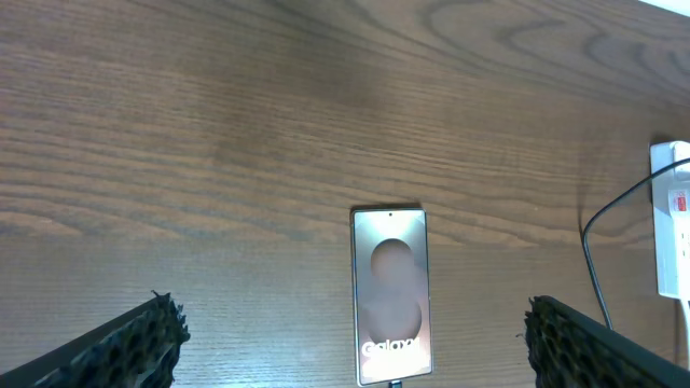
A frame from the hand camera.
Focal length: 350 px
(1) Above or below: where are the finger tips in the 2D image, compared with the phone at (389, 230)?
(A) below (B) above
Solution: A
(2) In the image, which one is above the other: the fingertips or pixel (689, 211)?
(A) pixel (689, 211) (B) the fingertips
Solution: A
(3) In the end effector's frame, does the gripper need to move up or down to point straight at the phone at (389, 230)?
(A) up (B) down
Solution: B
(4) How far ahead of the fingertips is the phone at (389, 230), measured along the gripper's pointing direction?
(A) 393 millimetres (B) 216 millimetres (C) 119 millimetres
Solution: B
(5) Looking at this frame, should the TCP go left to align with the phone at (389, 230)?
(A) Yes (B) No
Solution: B
